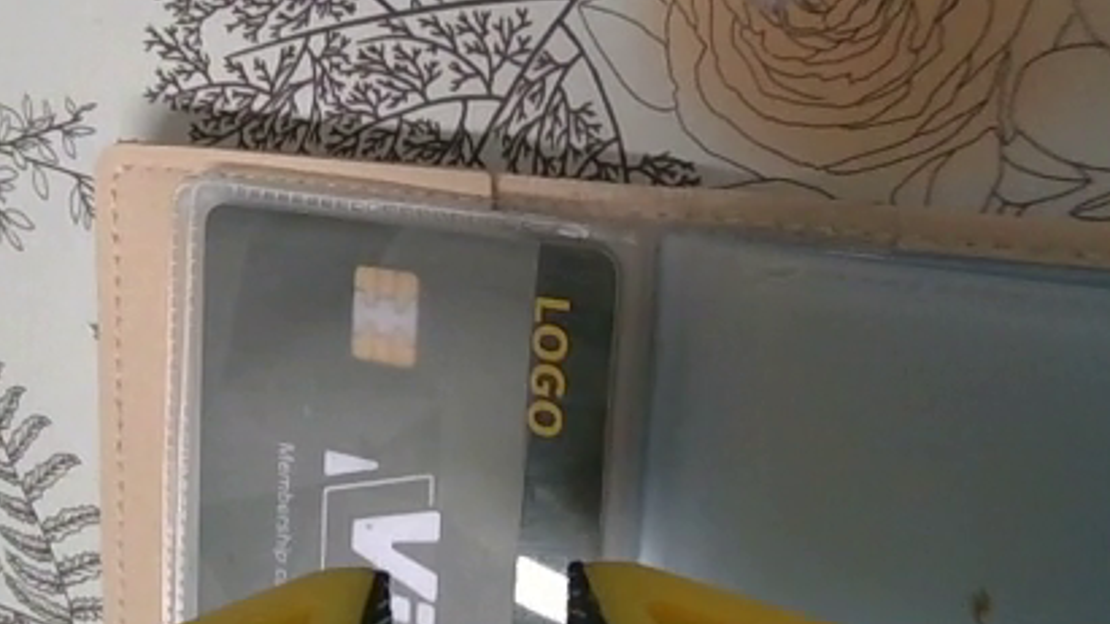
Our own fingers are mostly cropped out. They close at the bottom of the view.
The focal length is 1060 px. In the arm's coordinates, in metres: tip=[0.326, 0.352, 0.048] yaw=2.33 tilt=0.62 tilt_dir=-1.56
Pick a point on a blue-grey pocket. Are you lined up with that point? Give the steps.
Blue-grey pocket: at (946, 482)
Spot straight below the gripper: (573, 536)
Gap right in the picture: about 0.037 m
Gap up in the picture: about 0.010 m
Picture right, in the arm's axes = (cos(yaw), sin(yaw)) = (cos(2.33), sin(2.33)) = (-0.688, 0.725)
Picture up, in the arm's axes = (-sin(yaw), cos(yaw)) = (-0.725, -0.688)
Move = gap right * picture right + gap up * picture up = 0.037 * (-0.688, 0.725) + 0.010 * (-0.725, -0.688) = (-0.033, 0.020) m
New position = tip + move = (0.326, 0.352) + (-0.033, 0.020) = (0.293, 0.372) m
Length of the move = sqrt((-0.033)^2 + 0.020^2) = 0.039 m
Lined up (within 0.02 m)? 0.039 >= 0.02, so no
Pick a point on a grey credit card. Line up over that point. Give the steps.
Grey credit card: at (379, 403)
Spot straight below the gripper: (573, 536)
Gap right in the picture: about -0.024 m
Gap up in the picture: about 0.013 m
Picture right, in the arm's axes = (cos(yaw), sin(yaw)) = (cos(2.33), sin(2.33)) = (-0.688, 0.725)
Picture up, in the arm's axes = (-sin(yaw), cos(yaw)) = (-0.725, -0.688)
Move = gap right * picture right + gap up * picture up = -0.024 * (-0.688, 0.725) + 0.013 * (-0.725, -0.688) = (0.007, -0.026) m
New position = tip + move = (0.326, 0.352) + (0.007, -0.026) = (0.333, 0.326) m
Length of the move = sqrt(0.007^2 + (-0.026)^2) = 0.027 m
Lined up before moving (within 0.02 m)? 0.027 >= 0.02, so no
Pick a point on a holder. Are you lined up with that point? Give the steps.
Holder: at (149, 374)
Spot straight below the gripper: (573, 536)
Gap right in the picture: about -0.068 m
Gap up in the picture: about 0.012 m
Picture right, in the arm's axes = (cos(yaw), sin(yaw)) = (cos(2.33), sin(2.33)) = (-0.688, 0.725)
Picture up, in the arm's axes = (-sin(yaw), cos(yaw)) = (-0.725, -0.688)
Move = gap right * picture right + gap up * picture up = -0.068 * (-0.688, 0.725) + 0.012 * (-0.725, -0.688) = (0.038, -0.058) m
New position = tip + move = (0.326, 0.352) + (0.038, -0.058) = (0.364, 0.294) m
Length of the move = sqrt(0.038^2 + (-0.058)^2) = 0.069 m
Lined up (within 0.02 m)? 0.069 >= 0.02, so no
